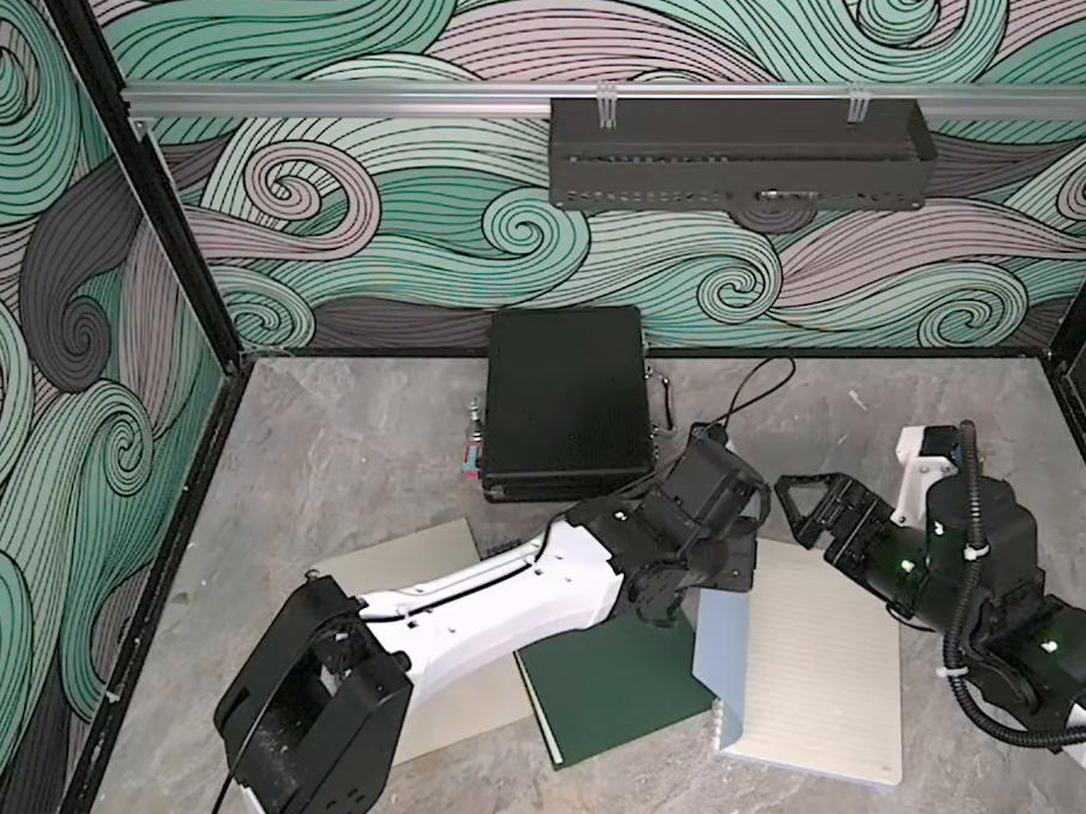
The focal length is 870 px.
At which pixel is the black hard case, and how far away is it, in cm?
(562, 385), 118.1 cm
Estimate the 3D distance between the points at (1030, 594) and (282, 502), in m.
0.843
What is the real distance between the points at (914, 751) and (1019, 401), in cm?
53.6
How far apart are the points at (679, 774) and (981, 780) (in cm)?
29.6
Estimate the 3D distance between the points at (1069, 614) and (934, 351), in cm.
76.5
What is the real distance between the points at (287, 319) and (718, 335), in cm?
61.6
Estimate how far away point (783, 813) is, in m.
0.839
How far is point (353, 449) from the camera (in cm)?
113.6
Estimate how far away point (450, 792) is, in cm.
85.2
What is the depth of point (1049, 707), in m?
0.541
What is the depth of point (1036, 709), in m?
0.553
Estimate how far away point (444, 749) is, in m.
0.869
